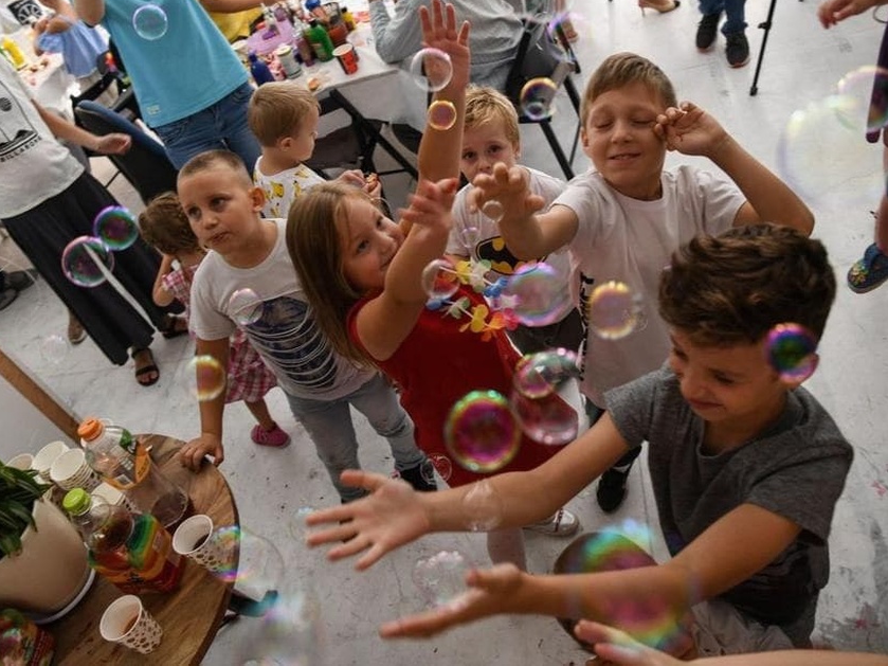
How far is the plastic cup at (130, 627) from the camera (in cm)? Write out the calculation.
Opposite edges: (102, 614), (162, 636)
Real size ≈ 12.1 cm
Apparent size = √((162 − 102)² + (636 − 614)²) = 64 px
Focal length ≈ 610 px
Distance = focal length × real size ÷ apparent size = 610 × 12.1 ÷ 64 = 115.3 cm
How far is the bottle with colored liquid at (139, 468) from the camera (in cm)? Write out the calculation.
Opposite edges: (79, 424), (187, 516)
Real size ≈ 32.0 cm
Apparent size = √((187 − 79)² + (516 − 424)²) = 142 px
Distance = focal length × real size ÷ apparent size = 610 × 32.0 ÷ 142 = 137.5 cm
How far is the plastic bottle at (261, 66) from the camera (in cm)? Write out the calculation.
Opposite edges: (250, 51), (266, 83)
Real size ≈ 18.6 cm
Apparent size = √((266 − 250)² + (83 − 51)²) = 36 px
Distance = focal length × real size ÷ apparent size = 610 × 18.6 ÷ 36 = 315.2 cm
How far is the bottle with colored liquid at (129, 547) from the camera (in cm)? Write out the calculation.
Opposite edges: (80, 488), (134, 594)
Real size ≈ 23.5 cm
Apparent size = √((134 − 80)² + (594 − 488)²) = 119 px
Distance = focal length × real size ÷ apparent size = 610 × 23.5 ÷ 119 = 120.5 cm
